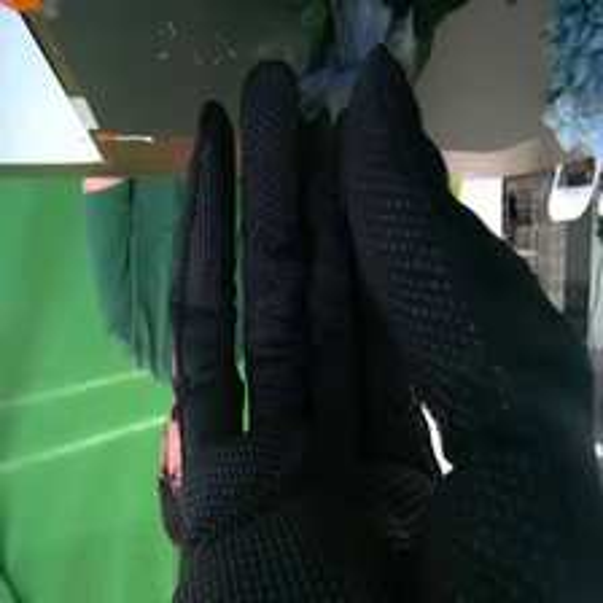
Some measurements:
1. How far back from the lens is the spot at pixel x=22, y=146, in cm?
21.8
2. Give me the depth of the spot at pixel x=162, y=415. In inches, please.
46.7
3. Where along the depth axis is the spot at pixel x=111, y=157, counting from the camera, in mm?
257
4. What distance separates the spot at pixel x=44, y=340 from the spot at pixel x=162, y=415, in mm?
405
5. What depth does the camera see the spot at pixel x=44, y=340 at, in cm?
101.0
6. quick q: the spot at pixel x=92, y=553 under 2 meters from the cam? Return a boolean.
True
